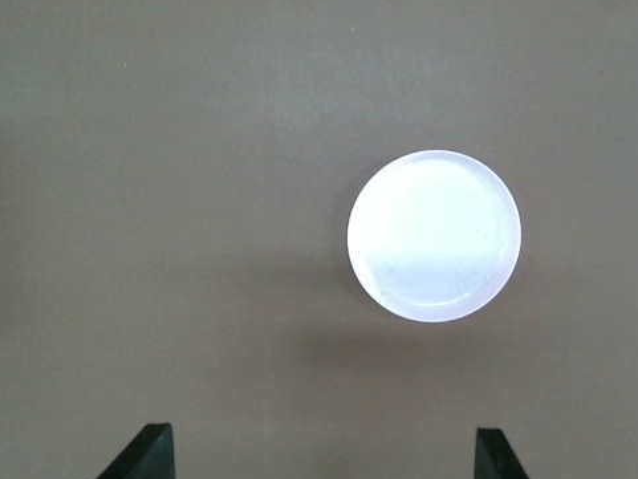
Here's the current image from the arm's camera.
Prompt: How far away from the viewer does the spot at (157, 366) sit, in inches?
Response: It's 23.8 in away.

Prompt: Give me the range from the camera to the spot at (255, 275). Measure in inches.
Response: The depth is 22.8 in.

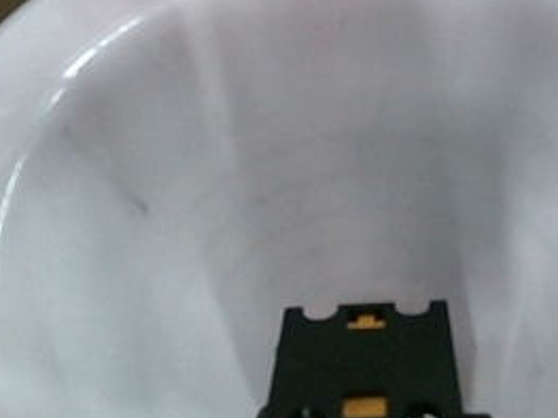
Prompt: How far away from the viewer does the spot at (406, 302) sit, in inches?
Response: It's 6.0 in away.

Prompt: Give me the range from the camera to the spot at (486, 253). Measure in inches.
Response: The depth is 5.7 in.

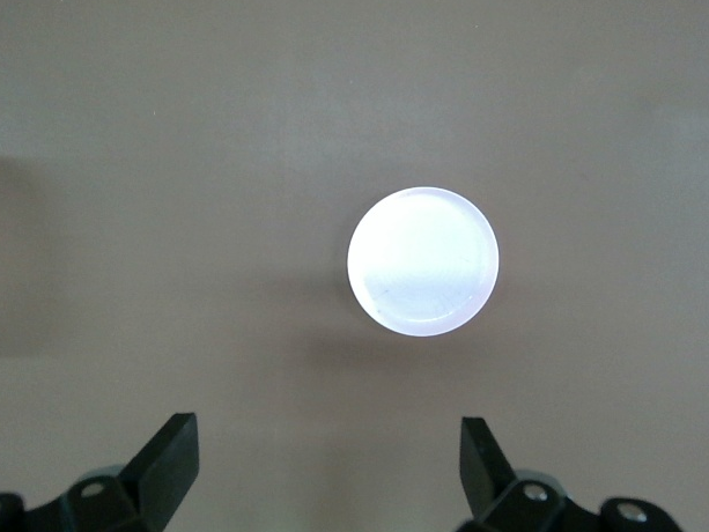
Prompt: How far away from the viewer does the spot at (680, 35) sit, in inches?
Response: It's 20.2 in away.

Prompt: Give me the range from the camera to the spot at (448, 519). Measure in inches.
Response: The depth is 24.3 in.

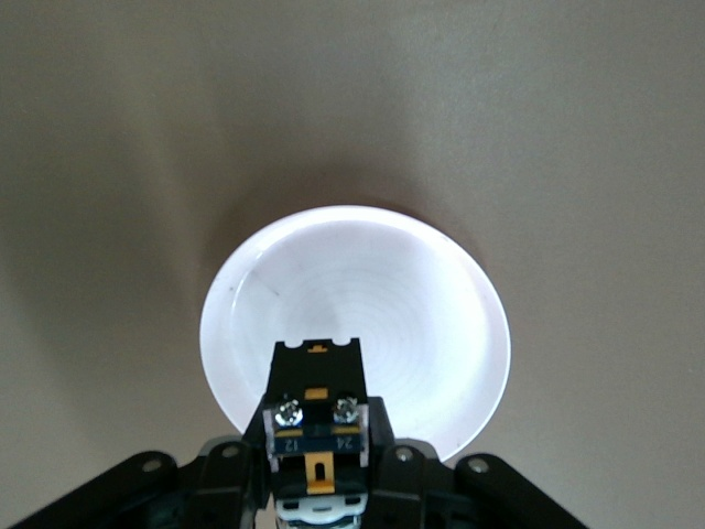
Prompt: How far away from the viewer does the spot at (208, 364) sit, in inches?
Response: It's 10.5 in away.

Prompt: Give me the range from the camera to the spot at (132, 306). Measure in inches.
Response: The depth is 10.8 in.

